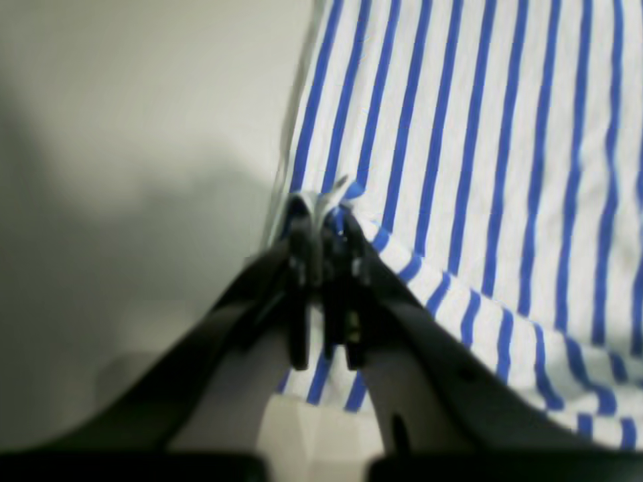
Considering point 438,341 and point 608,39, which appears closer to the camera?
point 438,341

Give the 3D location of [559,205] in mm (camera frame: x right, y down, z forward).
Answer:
(118, -18, 179)

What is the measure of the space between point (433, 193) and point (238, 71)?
0.399 feet

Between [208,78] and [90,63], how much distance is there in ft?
0.231

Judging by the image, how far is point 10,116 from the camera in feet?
0.658

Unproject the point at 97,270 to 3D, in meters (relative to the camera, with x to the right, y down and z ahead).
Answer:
(-0.114, 0.015, 0.184)

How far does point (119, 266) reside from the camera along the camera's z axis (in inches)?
7.21

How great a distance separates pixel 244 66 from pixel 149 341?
0.150 meters

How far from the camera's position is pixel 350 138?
0.609 ft

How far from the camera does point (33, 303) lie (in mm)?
182

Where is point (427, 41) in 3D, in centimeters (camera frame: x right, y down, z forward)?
(5.6, -10.5, 19.3)

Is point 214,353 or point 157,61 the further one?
point 157,61

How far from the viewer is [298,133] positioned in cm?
18.7

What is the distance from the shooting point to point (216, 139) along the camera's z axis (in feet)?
0.625

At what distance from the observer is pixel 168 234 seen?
18.3 cm

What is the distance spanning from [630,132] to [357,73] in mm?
144

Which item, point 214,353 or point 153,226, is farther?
point 153,226

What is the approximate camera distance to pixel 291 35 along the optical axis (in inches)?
7.80

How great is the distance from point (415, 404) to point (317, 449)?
0.117 metres

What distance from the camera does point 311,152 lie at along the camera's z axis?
0.609 ft

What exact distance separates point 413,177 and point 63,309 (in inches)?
7.38
